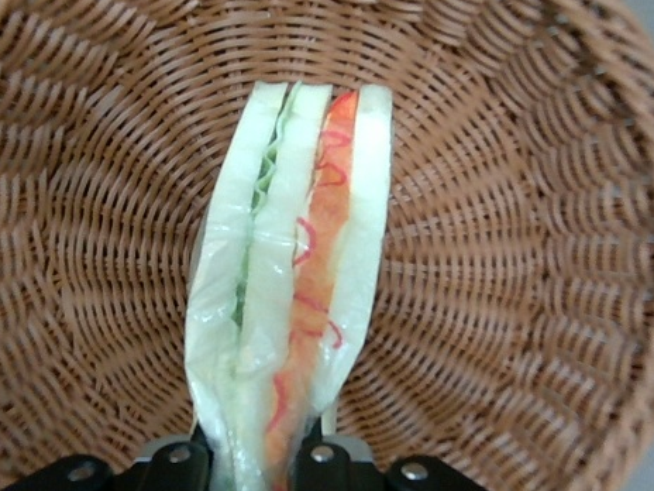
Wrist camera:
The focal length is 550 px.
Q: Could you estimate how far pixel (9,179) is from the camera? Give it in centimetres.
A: 22.0 centimetres
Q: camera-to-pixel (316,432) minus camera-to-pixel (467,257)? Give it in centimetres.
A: -10.3 centimetres
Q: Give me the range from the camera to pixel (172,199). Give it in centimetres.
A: 23.4 centimetres
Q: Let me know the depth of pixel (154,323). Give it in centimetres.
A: 24.4 centimetres
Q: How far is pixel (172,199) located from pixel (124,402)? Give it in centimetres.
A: 9.9 centimetres
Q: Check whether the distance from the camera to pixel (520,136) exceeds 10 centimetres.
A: Yes
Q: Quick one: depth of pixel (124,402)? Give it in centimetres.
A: 25.3 centimetres
